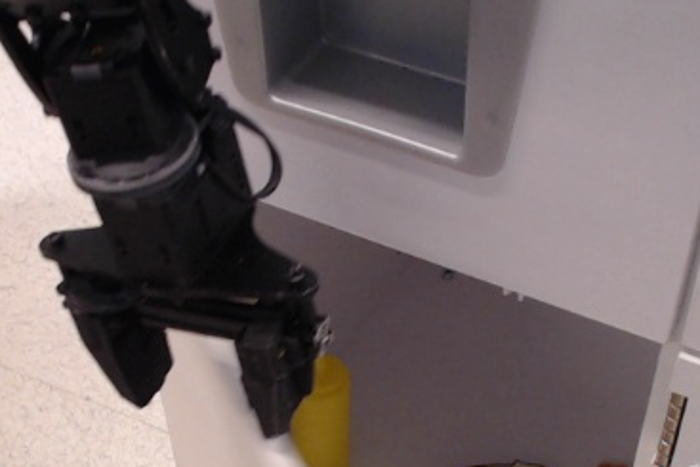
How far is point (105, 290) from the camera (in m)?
0.399
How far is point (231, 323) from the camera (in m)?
0.379
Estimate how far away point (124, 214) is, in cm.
35.2
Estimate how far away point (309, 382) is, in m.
0.408
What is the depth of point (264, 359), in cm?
37.0
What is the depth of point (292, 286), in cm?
35.8
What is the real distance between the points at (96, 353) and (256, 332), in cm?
7.1
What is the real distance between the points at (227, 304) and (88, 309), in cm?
4.8
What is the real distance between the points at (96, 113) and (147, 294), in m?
0.067
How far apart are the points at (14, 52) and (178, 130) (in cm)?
5.3
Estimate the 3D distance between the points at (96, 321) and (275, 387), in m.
0.067
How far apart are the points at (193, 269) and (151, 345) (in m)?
0.070
